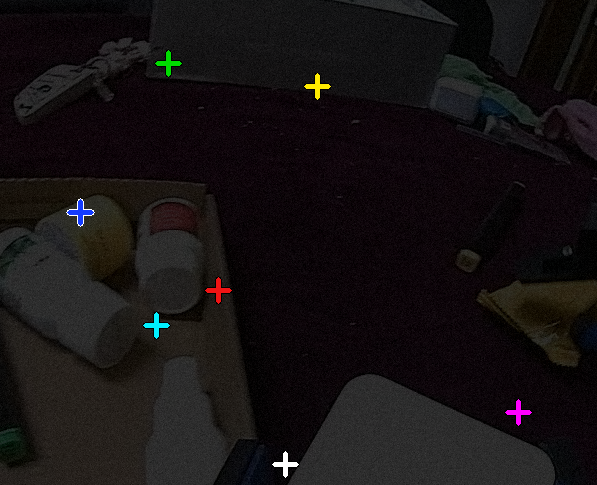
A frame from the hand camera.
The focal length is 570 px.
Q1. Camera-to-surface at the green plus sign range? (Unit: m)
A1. Around 0.504 m.

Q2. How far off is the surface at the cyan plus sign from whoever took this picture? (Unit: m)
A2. Around 0.258 m.

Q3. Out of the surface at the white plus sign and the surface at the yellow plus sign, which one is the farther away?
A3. The surface at the yellow plus sign.

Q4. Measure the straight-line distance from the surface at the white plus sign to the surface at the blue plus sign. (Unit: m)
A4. Around 0.148 m.

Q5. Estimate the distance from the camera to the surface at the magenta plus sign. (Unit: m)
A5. Around 0.256 m.

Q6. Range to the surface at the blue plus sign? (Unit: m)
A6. Around 0.257 m.

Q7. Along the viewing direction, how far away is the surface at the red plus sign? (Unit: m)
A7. Around 0.243 m.

